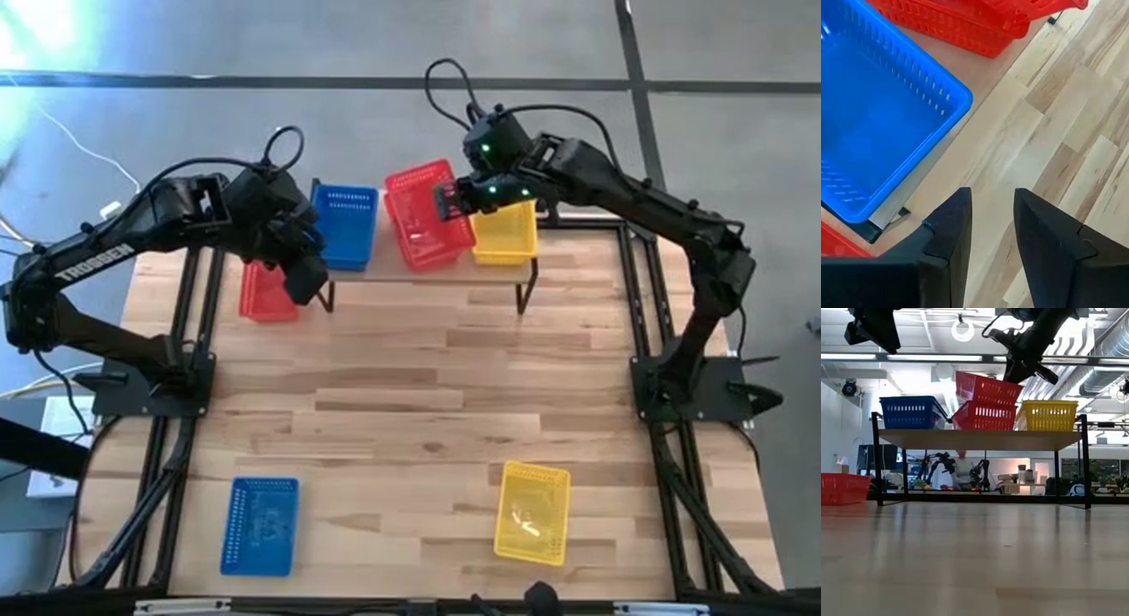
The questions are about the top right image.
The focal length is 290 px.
Measured from the fingertips, the blue basket at <828, 105> is 18.8 cm away.
